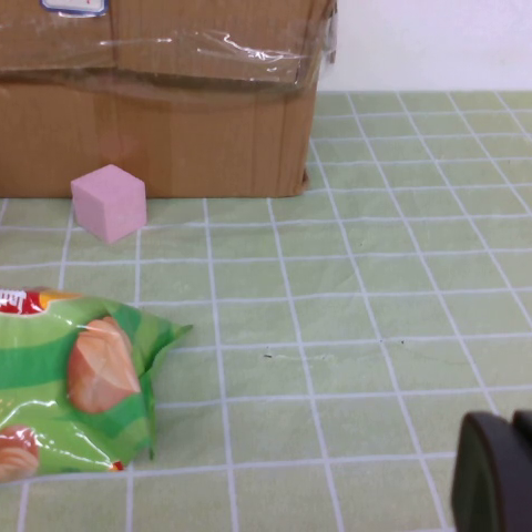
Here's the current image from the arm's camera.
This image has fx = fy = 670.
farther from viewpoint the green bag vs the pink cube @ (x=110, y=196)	The pink cube
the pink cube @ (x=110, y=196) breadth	5.3 cm
